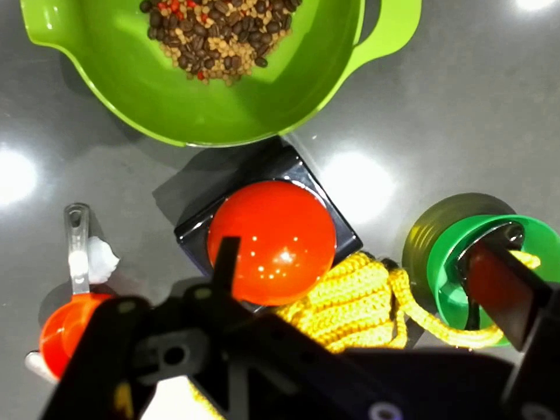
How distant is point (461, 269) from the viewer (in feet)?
1.25

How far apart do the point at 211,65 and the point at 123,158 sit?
108mm

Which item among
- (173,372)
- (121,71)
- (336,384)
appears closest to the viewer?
(336,384)

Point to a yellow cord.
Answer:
(454, 337)

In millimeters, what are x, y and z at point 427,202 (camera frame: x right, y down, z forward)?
(136, -7, 392)

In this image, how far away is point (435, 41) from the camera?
359 millimetres

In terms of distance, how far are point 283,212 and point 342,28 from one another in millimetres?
133

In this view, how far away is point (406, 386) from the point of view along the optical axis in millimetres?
83

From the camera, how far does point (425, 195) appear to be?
391 millimetres

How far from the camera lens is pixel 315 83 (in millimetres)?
299

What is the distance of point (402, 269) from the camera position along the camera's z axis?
15.12 inches

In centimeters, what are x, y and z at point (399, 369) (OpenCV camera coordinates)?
(2.5, 3.4, 9.0)

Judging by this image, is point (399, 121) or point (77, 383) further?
point (399, 121)

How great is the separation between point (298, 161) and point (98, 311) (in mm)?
205

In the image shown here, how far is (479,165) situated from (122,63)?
313 millimetres

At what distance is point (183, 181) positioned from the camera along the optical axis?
1.219 ft

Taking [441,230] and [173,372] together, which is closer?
[173,372]

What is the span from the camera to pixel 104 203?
1.218 feet
